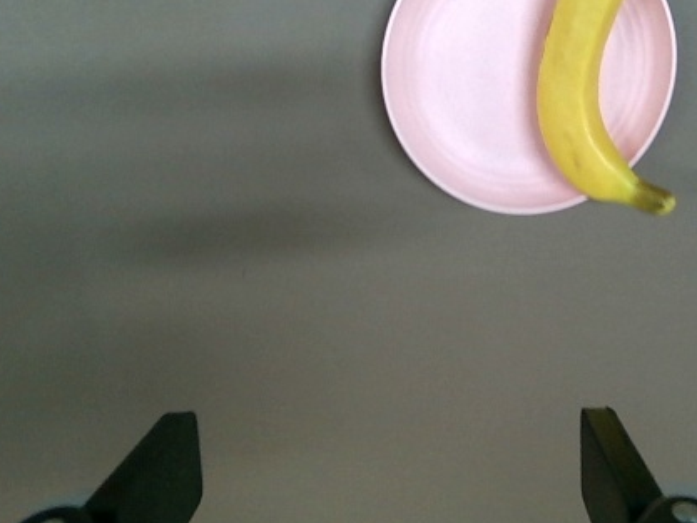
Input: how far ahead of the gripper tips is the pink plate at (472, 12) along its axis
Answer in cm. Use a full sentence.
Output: Depth-wise, along the approach, the pink plate at (472, 12) lies in front of the fingers by 28.2 cm.
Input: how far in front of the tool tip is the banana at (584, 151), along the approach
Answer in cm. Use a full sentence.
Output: Only counting the approach direction, the banana at (584, 151) is forward of the fingertip plane by 26.2 cm.
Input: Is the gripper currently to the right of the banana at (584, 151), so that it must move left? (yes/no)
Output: No
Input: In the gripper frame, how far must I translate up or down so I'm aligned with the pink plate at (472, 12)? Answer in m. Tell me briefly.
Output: Move 0.143 m up.
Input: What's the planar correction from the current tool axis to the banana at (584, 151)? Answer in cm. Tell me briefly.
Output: You'd move 11.1 cm right and 5.3 cm up.
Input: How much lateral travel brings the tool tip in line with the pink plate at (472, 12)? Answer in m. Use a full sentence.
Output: To be in line with the pink plate at (472, 12), the fingertips should slide 0.039 m right.
